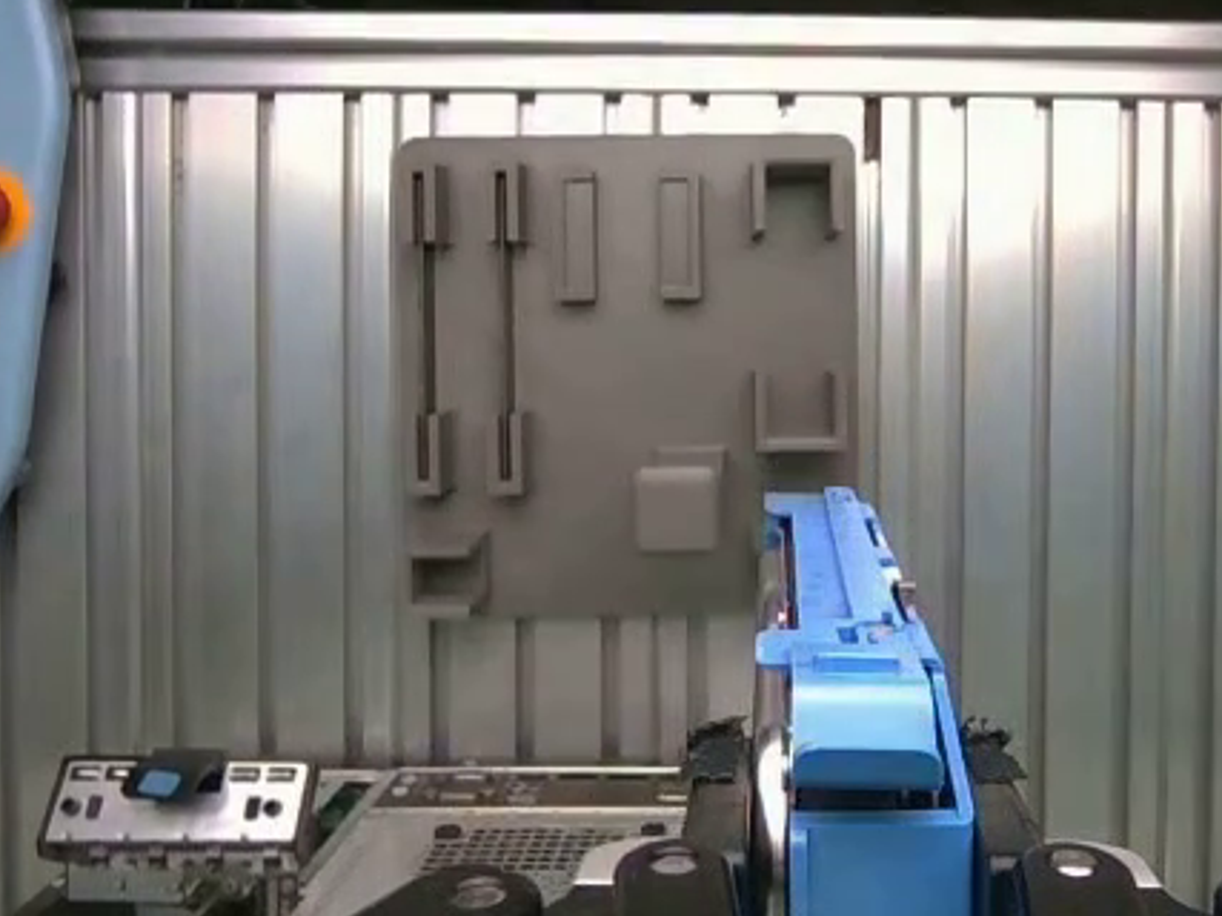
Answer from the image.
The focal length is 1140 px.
The real width of the grey slotted fixture plate at pixel (628, 310) is roughly 20cm.
